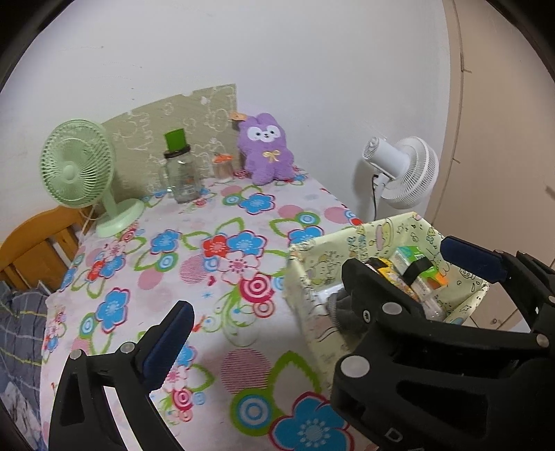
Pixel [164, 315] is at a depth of 0.264 m.
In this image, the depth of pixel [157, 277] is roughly 0.322 m.
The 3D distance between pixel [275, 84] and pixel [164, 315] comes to 0.653 m.
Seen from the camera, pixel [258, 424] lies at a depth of 0.159 m.
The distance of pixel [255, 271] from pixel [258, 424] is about 0.217 m.
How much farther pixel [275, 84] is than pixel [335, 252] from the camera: 0.282 m.
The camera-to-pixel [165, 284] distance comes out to 0.309 m.
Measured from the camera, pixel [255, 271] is 0.323 m away.
